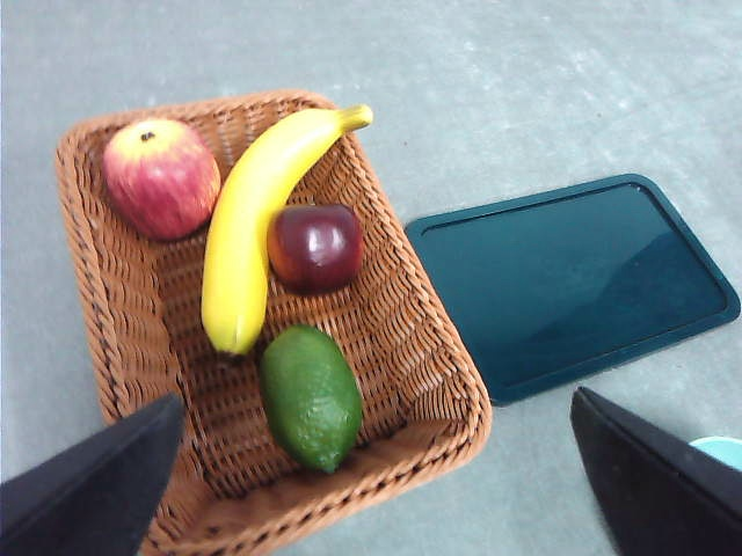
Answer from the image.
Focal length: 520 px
Query: Seen from the wrist camera, if the arm fetches the banana and brings it back to the gripper's starting point, is the trip back a move to the left? Format: JSON
Result: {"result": "no"}
Query: If the banana were slid right in the camera's view with the gripper held still, would the two get closer? Format: JSON
Result: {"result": "yes"}
